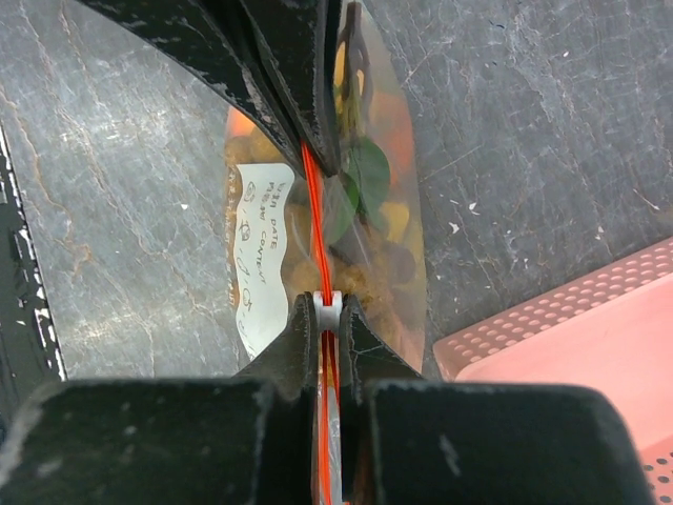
**Question:** Is the spot at pixel (3, 363) less than 60 cm from the camera?
**Answer:** Yes

**Question:** How far does the spot at pixel (45, 347) lie from the point of view of this shot?
**Answer:** 33.6 cm

**Question:** Would the spot at pixel (611, 166) be farther from the viewpoint than the spot at pixel (58, 29)?
**Answer:** Yes

**Question:** depth from camera for the spot at pixel (481, 257)
**Answer:** 37.1 cm

**Question:** The spot at pixel (436, 87) is how far from the camera?
**Answer:** 35.2 cm

